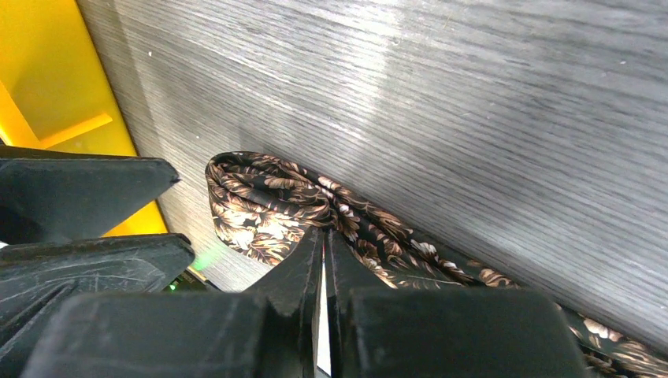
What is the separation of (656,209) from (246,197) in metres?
0.12

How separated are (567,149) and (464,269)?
0.05 m

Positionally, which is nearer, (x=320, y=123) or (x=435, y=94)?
(x=435, y=94)

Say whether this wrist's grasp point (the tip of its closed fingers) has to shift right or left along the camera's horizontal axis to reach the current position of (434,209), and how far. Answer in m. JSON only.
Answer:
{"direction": "right", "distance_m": 0.039}

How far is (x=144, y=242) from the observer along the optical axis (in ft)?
0.38

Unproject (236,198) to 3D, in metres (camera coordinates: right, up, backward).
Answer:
(-0.038, -0.002, -0.139)

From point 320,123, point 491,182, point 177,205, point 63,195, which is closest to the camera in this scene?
point 491,182

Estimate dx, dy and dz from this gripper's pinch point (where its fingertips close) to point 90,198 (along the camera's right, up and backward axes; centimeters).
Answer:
(-10.5, 1.6, -0.3)

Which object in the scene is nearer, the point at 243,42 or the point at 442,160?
the point at 442,160

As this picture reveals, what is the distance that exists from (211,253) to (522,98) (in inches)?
9.89

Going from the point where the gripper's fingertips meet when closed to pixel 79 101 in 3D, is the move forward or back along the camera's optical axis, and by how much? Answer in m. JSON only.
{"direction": "forward", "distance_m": 0.046}

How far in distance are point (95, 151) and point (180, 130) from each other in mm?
70

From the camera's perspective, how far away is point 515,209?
0.10 metres

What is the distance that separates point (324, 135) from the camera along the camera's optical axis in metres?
0.13

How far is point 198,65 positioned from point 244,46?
1.34 inches

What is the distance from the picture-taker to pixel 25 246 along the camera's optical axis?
0.10 meters

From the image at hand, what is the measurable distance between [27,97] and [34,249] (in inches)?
4.61

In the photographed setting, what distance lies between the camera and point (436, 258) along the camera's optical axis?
11.7 cm

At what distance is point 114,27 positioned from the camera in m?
0.17

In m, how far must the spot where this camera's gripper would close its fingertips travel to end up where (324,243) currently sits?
0.02

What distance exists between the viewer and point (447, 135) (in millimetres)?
98

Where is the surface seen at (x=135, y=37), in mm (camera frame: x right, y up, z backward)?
(-96, 77, -166)

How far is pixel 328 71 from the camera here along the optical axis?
11.0 cm

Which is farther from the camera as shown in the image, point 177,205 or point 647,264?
point 177,205

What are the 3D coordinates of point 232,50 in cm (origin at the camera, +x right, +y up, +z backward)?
(-3.8, 5.5, -13.1)

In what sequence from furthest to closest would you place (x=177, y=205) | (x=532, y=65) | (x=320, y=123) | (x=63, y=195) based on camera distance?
(x=177, y=205) > (x=63, y=195) > (x=320, y=123) > (x=532, y=65)

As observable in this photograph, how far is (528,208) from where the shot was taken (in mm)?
96
